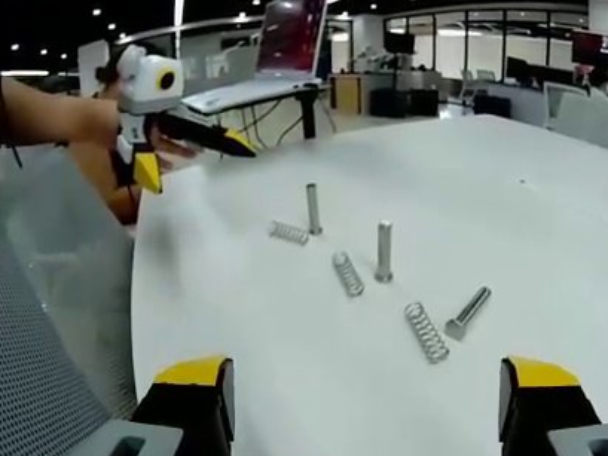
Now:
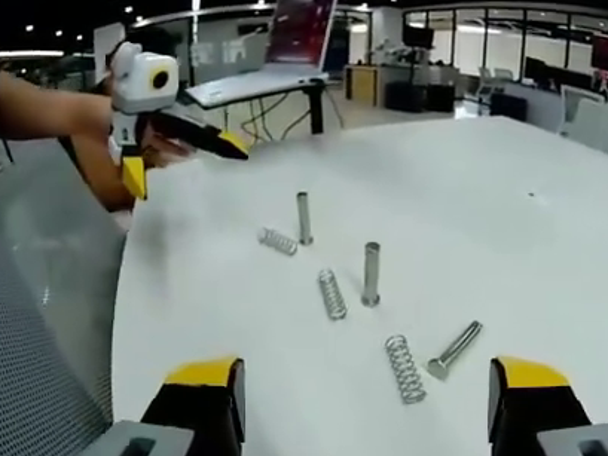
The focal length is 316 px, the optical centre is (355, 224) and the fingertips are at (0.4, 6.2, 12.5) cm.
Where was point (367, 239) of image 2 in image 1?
[379, 221]
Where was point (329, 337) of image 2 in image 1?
[346, 314]
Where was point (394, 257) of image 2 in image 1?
[402, 240]
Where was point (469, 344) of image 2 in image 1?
[482, 304]
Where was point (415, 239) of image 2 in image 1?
[419, 223]
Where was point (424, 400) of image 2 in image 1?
[447, 358]
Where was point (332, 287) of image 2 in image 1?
[347, 268]
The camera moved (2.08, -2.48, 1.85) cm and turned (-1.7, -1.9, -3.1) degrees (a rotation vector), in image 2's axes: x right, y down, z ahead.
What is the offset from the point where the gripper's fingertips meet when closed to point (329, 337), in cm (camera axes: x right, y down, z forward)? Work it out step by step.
Same point in image 1: (346, 314)
Lens distortion: too large to triangulate
Depth ≈ 23.8 cm
Right of the camera ≈ -2.1 cm
Down from the camera ≈ 9.0 cm
Offset = (right, down, depth) - fingertips = (-2.1, 9.0, 23.8) - (0.4, 6.2, 12.5) = (-2.5, 2.8, 11.3) cm
Is that point where the fingertips would close? no
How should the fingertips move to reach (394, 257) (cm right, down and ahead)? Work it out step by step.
Same point in image 1: (402, 240)
Lens distortion: small
Corrected for the turn = (402, 240) rotated by (1.7, 1.9, 3.1) degrees = (412, 233)
Disparity in y = 233 - 257 = -24 px
Pixels from centre = 233 - 224 = 9 px
Depth = (focal length · move down - pixels from centre · move ahead) / disparity = (316 · (-2.48) - 9 · 1.85) / (-24) = (-783.68 - 16.65) / (-24) = -800.33 / (-24) = 33.3 cm
Right of the camera = (x - centre x) · depth / focal length = (394 - 355) · 33.3 / 316 = 4.1 cm
Down from the camera = (y - centre y) · depth / focal length = (257 - 224) · 33.3 / 316 = 3.5 cm
Offset = (right, down, depth) - fingertips = (4.1, 3.5, 33.3) - (0.4, 6.2, 12.5) = (3.7, -2.7, 20.8) cm
Is that point where the fingertips would close? no
